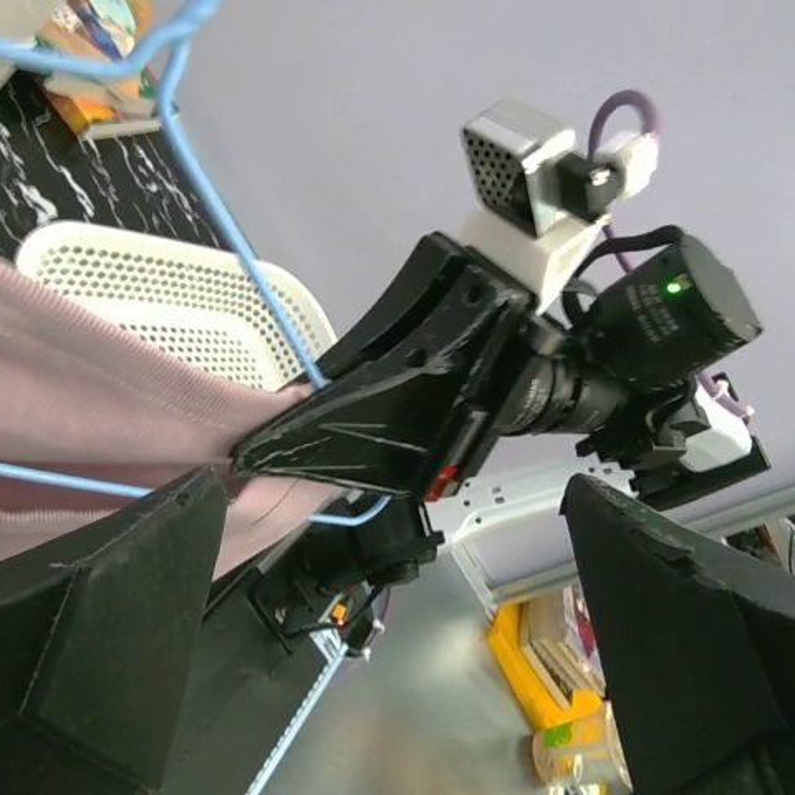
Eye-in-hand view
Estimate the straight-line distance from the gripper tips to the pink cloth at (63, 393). roughly 133 mm
